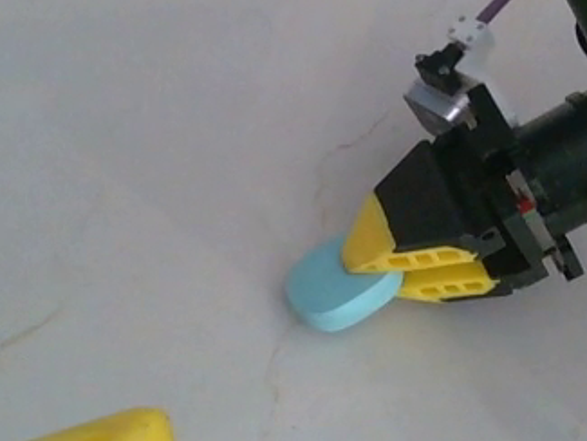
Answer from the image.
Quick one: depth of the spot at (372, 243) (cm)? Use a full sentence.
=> The spot at (372, 243) lies at roughly 33.2 centimeters from the camera.
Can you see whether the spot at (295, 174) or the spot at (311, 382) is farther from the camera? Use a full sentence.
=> Between the spot at (295, 174) and the spot at (311, 382), the object deeper in the scene is the spot at (295, 174).
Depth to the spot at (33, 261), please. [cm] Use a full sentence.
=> Relative to the camera, the spot at (33, 261) sits at a depth of 35.5 centimeters.
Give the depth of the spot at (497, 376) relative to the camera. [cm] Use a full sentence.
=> The spot at (497, 376) lies at roughly 37.8 centimeters from the camera.
